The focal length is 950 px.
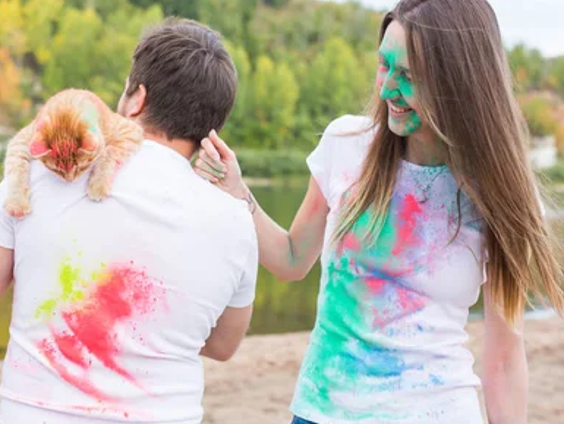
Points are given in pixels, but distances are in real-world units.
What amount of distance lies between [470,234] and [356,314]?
30 centimetres

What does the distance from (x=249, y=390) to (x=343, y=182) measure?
5.06 m

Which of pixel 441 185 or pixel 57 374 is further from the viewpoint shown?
pixel 441 185

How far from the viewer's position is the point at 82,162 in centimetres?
164

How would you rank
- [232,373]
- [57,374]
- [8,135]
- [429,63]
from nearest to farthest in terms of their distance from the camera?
[57,374]
[429,63]
[232,373]
[8,135]

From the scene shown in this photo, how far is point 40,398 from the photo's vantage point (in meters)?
1.65

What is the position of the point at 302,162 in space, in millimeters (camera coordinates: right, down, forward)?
(1437, -3514, 67480)

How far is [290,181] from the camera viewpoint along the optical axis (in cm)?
6391

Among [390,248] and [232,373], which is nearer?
[390,248]

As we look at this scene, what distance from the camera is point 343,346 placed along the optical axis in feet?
6.50

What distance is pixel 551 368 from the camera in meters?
8.28

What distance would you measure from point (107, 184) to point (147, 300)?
217 mm

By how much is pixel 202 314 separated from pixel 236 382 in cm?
565

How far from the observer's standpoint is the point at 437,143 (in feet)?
6.83

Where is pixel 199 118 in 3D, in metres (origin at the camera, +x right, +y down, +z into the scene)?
(-0.16, -0.18, 1.87)

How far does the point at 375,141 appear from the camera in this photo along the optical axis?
2094 mm

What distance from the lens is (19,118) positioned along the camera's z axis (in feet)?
249

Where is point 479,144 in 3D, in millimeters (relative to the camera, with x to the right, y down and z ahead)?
(399, -137, 1959)

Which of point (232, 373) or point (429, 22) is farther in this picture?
point (232, 373)

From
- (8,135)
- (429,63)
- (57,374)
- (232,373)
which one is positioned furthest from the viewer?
(8,135)

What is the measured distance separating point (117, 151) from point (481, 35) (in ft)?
2.54

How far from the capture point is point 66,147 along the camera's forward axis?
1650 millimetres

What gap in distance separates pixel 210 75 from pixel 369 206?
1.49 feet
